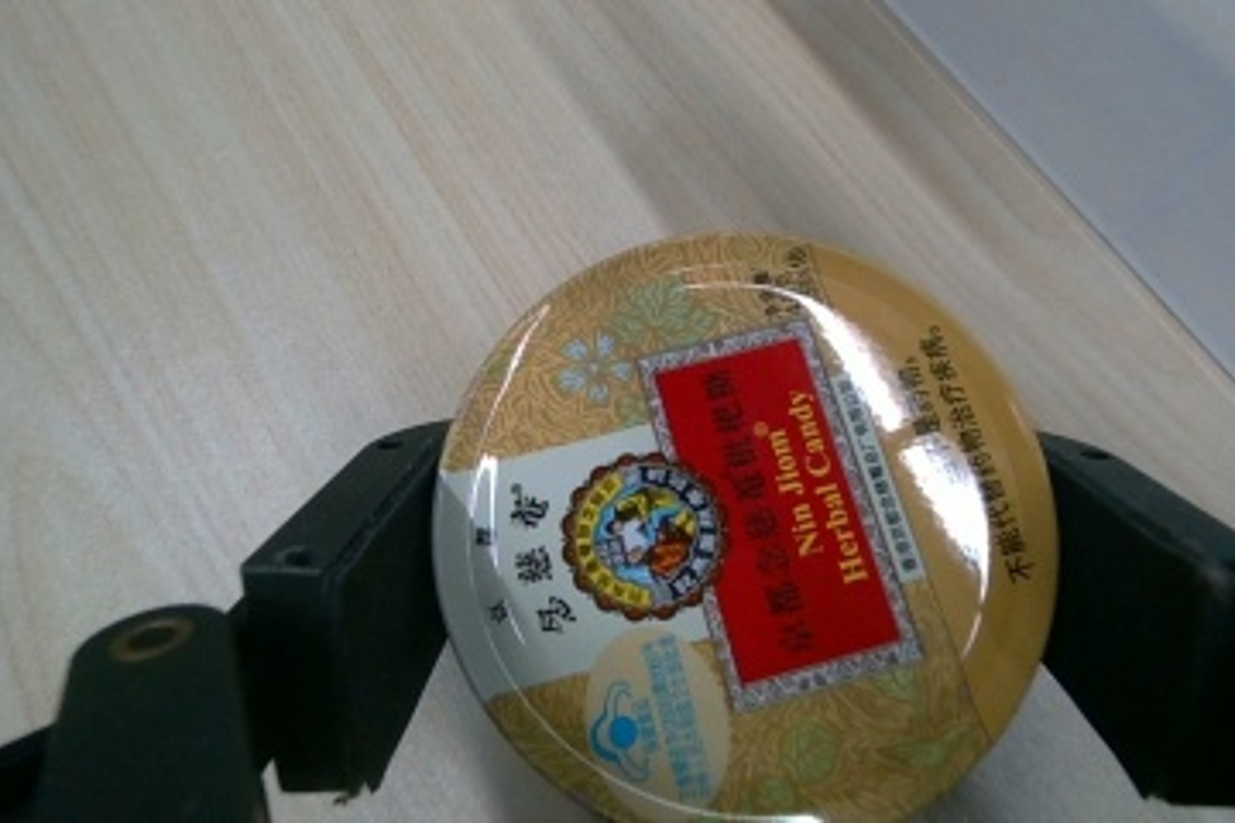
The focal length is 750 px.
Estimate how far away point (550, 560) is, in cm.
7.1
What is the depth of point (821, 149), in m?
0.136
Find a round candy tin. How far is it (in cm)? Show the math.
Location: (749, 560)
Opposite edges: (437, 526), (1054, 526)
Size in the image = 1054 - 437 = 617 px
Real size ~ 6.0 cm
Distance = focal length * real size / size in the image = 750 * 6.0 / 617 = 7.3 cm
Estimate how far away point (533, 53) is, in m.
0.143
